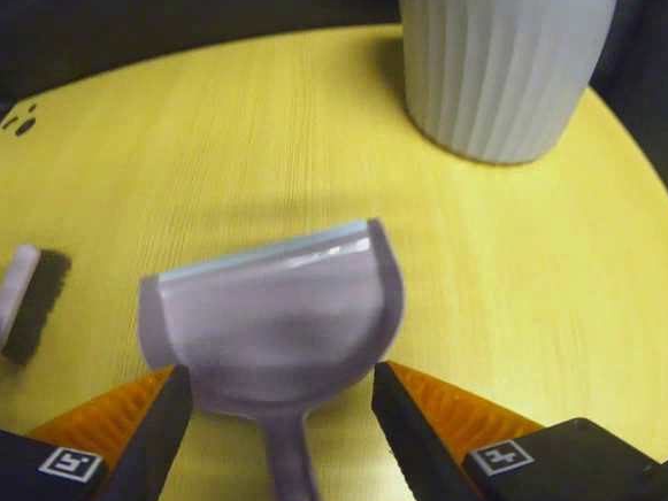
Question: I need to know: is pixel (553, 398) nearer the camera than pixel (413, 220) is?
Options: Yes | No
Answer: Yes

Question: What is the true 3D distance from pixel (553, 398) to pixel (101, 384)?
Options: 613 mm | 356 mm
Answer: 356 mm

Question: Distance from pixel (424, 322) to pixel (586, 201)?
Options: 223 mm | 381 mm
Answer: 223 mm

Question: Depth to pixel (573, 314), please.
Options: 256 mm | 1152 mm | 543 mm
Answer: 256 mm

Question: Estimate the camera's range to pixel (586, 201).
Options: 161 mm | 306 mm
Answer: 306 mm

